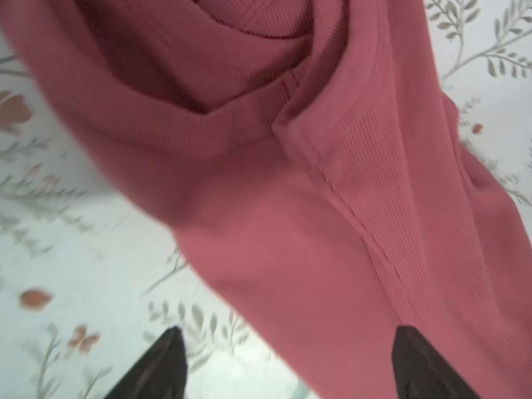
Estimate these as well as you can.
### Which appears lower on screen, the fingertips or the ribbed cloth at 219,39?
In the image, the fingertips appear lower than the ribbed cloth at 219,39.

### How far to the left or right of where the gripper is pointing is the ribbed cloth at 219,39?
Roughly 3.0 centimetres left.

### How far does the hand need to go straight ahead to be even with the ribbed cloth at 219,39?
Estimated 7.5 centimetres.

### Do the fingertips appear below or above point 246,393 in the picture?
The fingertips appear above point 246,393 in the picture.

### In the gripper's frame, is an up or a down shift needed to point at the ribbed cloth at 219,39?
You'd move up.

